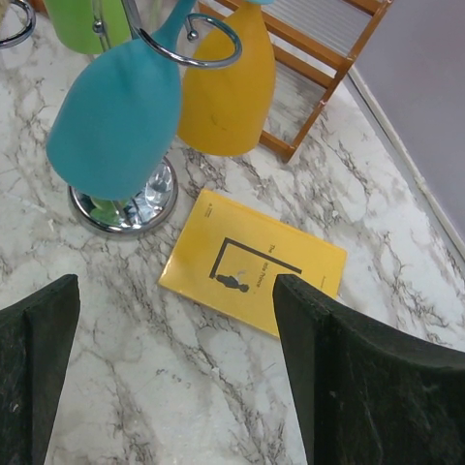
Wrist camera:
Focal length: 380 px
gripper advance to level with the yellow booklet at pixel (230, 254) = 21.2 centimetres.
L/R of the yellow booklet at pixel (230, 254) w.r.t. gripper = Right.
